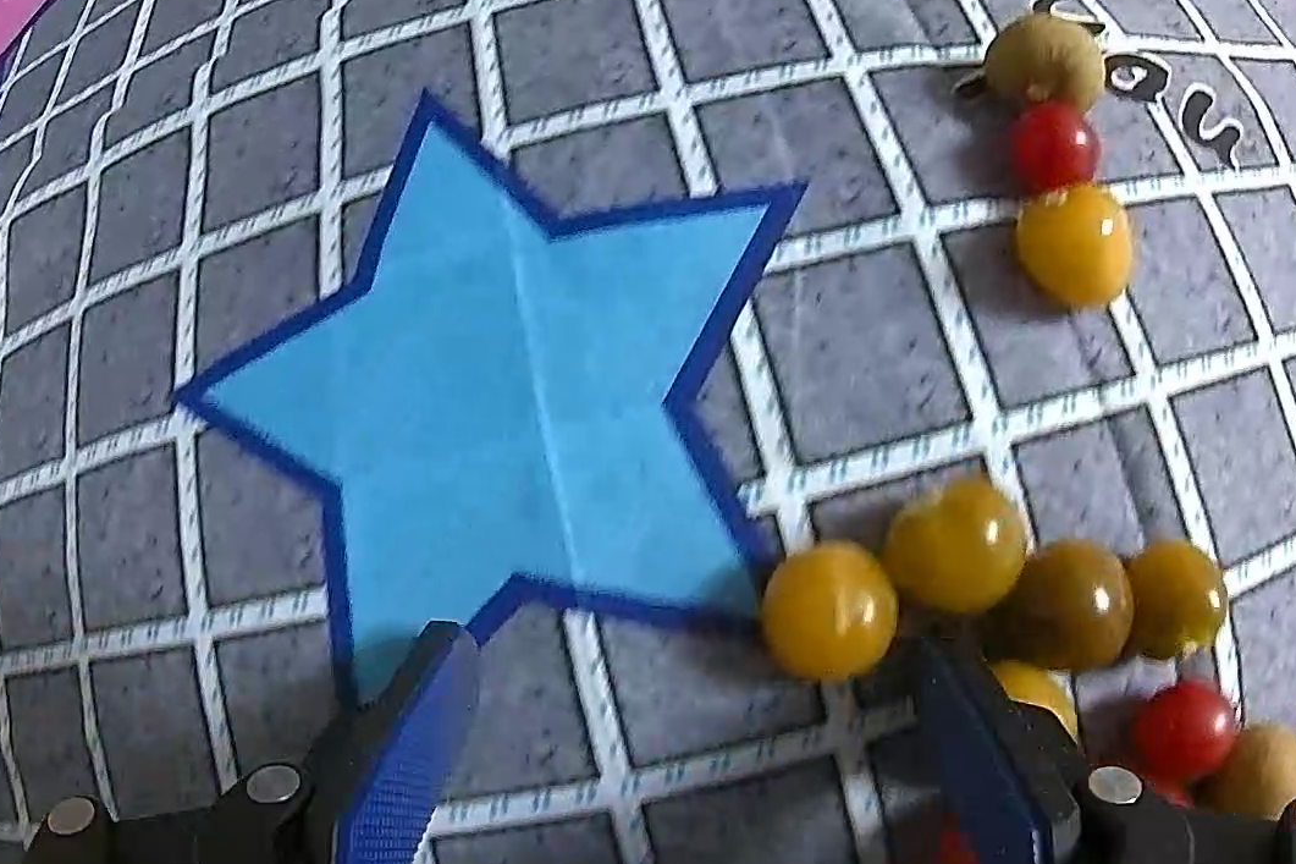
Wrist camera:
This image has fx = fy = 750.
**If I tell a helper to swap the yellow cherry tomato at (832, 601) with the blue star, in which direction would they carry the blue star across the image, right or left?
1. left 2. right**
2.

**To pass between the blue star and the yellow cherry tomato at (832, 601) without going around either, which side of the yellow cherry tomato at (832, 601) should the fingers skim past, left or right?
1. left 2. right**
1.

